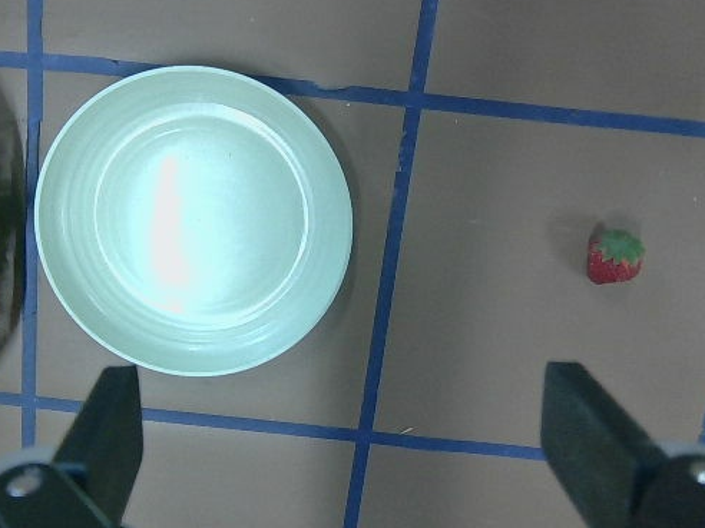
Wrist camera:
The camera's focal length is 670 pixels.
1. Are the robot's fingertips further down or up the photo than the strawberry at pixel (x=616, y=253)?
Down.
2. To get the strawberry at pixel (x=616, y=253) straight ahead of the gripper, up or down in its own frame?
Down.
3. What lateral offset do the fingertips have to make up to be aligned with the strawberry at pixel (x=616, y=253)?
Right 0.18 metres.
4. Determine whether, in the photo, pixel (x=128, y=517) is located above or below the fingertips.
Below.
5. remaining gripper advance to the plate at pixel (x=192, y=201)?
Around 0.27 metres.
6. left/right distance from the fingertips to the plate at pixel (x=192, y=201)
Left 0.08 metres.
